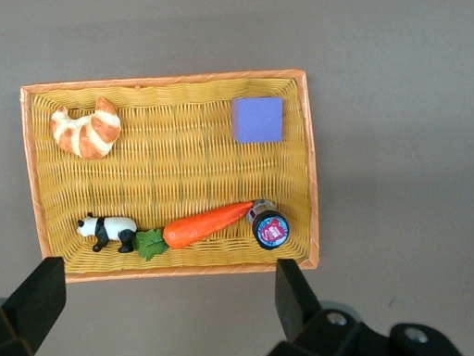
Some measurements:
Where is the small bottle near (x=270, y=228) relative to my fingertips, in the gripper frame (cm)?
Move the gripper 11.4 cm to the right, 7.8 cm down and 31.1 cm forward.
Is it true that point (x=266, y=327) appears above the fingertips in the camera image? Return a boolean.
False.
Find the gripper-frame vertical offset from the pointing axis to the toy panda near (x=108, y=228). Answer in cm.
The TCP, moving up or down in the gripper frame to center on the toy panda near (x=108, y=228), needs to go 9.6 cm down.
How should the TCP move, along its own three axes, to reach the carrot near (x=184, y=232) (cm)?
The hand-frame displacement from the fingertips to the carrot near (x=184, y=232) is 0.2 cm to the left, 10.1 cm down and 36.3 cm forward.
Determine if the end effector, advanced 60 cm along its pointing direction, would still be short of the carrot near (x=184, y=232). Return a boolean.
false
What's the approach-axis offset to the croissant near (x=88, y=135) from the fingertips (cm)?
34.7 cm ahead.
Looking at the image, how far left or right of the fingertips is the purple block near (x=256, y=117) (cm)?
9.7 cm to the right, approximately.
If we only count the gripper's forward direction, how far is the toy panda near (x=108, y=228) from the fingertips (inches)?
Approx. 14.3 in.
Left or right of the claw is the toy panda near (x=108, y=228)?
The toy panda near (x=108, y=228)? left.
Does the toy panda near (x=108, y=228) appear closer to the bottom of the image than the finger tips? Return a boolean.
False.
